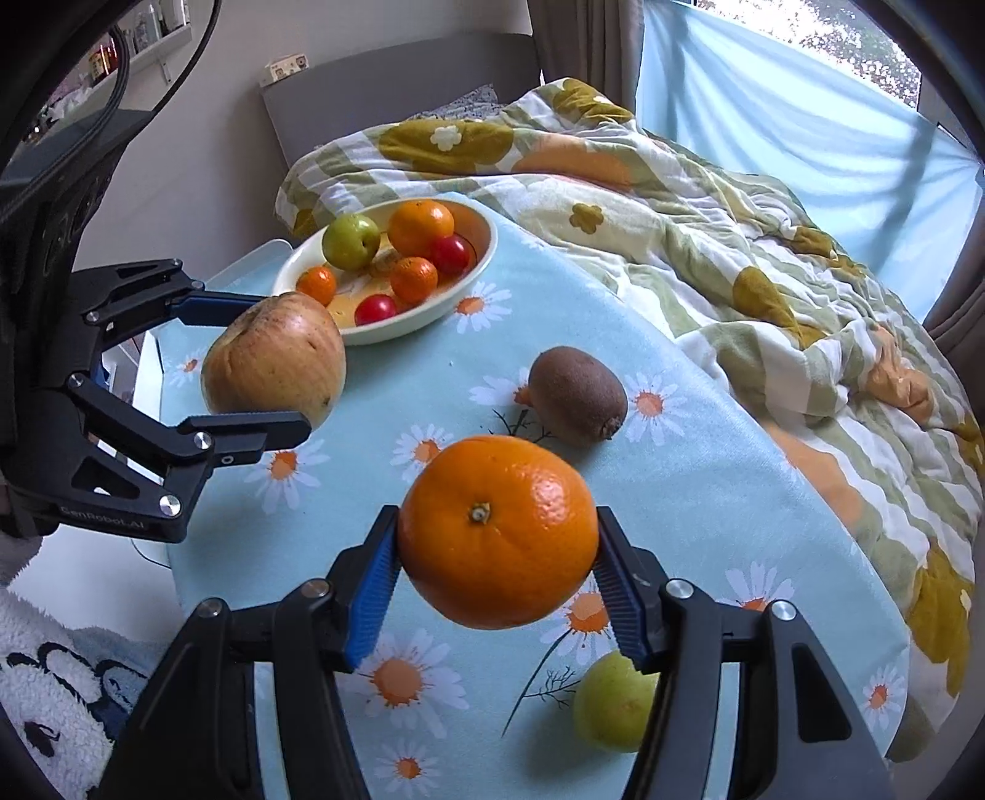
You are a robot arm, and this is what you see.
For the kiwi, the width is 62 millimeters.
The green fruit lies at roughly 109 millimeters from the camera.
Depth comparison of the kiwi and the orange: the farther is the kiwi.
